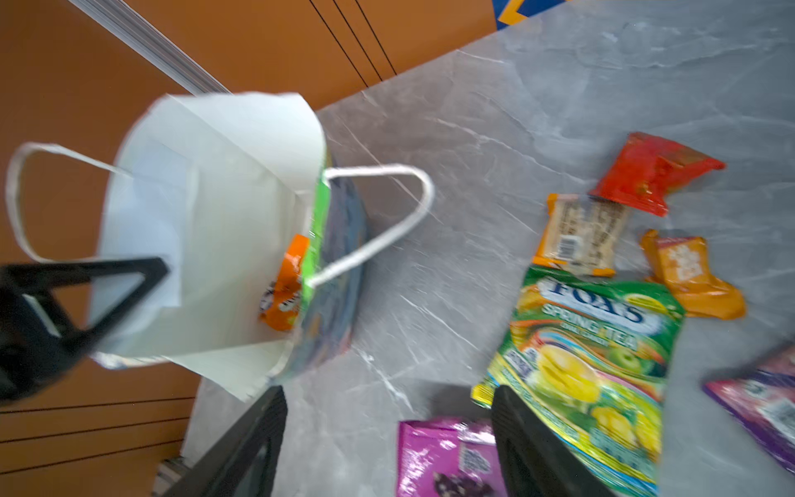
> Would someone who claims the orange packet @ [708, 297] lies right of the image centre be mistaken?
no
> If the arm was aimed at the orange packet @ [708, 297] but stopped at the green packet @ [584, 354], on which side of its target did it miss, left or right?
left
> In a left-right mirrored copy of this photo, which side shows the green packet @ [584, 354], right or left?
left
